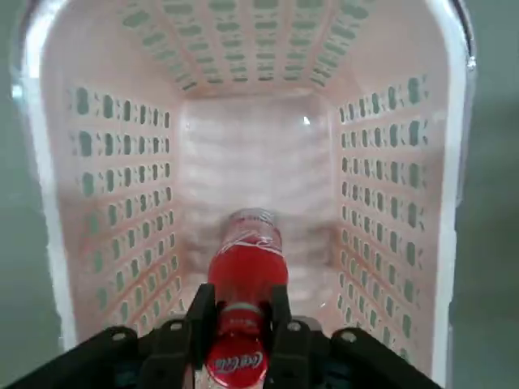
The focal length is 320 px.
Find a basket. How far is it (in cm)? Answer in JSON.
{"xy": [177, 113], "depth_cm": 28.6}
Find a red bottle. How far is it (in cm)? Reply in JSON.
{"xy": [247, 265], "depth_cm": 17.2}
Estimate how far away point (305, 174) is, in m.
0.30
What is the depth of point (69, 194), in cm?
15.2
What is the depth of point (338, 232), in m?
0.30
